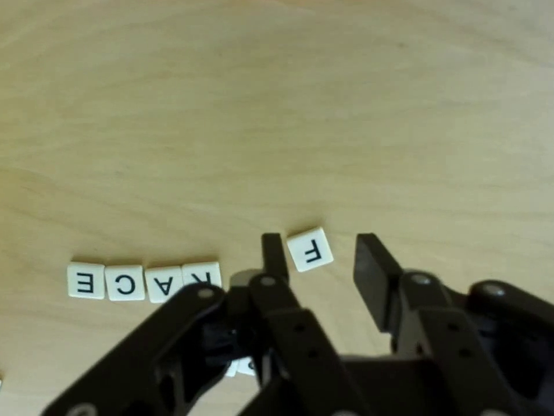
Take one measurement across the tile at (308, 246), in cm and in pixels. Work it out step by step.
Physical span ≈ 1.9 cm
Endpoints: (303, 233), (316, 267)
Apparent span = √((316 - 303)² + (267 - 233)²) = 36 px
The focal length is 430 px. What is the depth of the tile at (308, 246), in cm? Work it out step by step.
Depth = focal length · physical span / apparent span = 430 · 1.9 / 36 = 22.7 cm
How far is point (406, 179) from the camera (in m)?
0.201
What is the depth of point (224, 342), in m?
0.118
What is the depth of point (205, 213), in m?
0.209
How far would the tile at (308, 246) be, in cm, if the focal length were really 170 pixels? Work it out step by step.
Depth = focal length · physical span / apparent span = 170 · 1.9 / 36 = 9.0 cm
